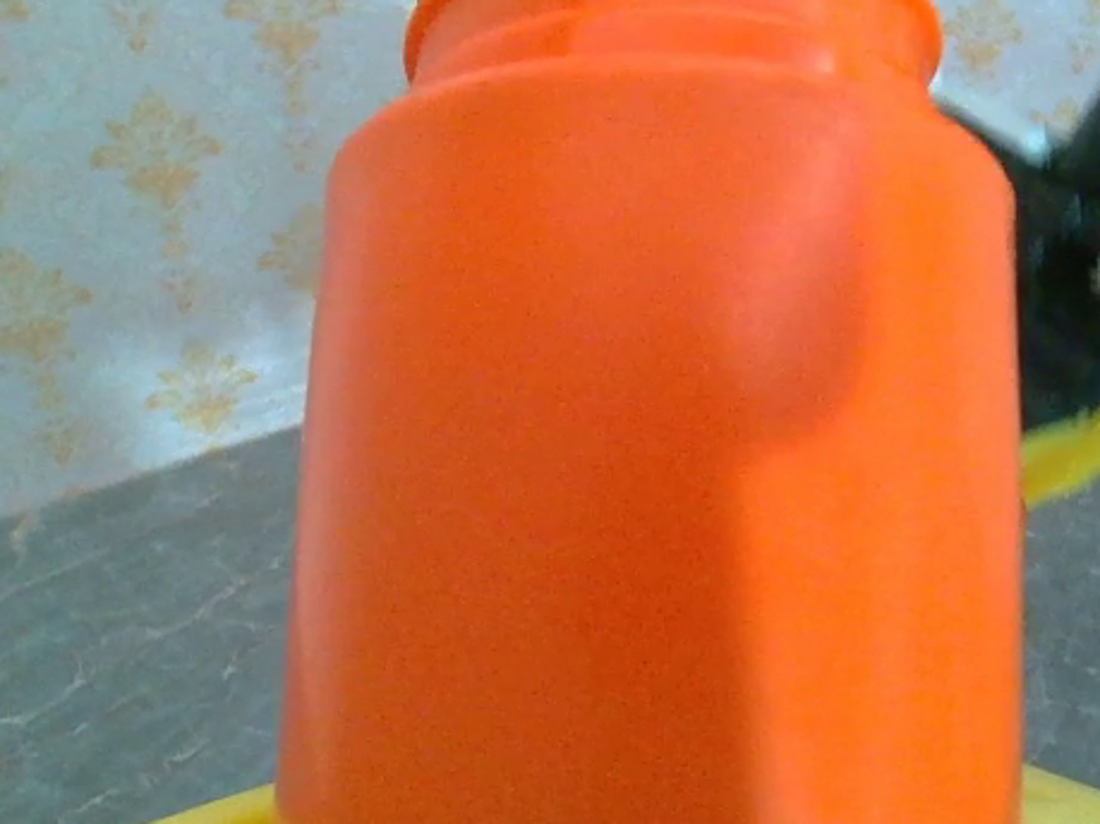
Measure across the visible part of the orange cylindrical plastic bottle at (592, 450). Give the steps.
Actual size ≈ 4.7 cm
Edge pixels: (305, 450), (1017, 450)
Size in the image = 1017 − 305 = 712 px
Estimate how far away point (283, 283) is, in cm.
51.7
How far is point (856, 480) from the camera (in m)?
0.05
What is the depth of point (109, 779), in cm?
32.1
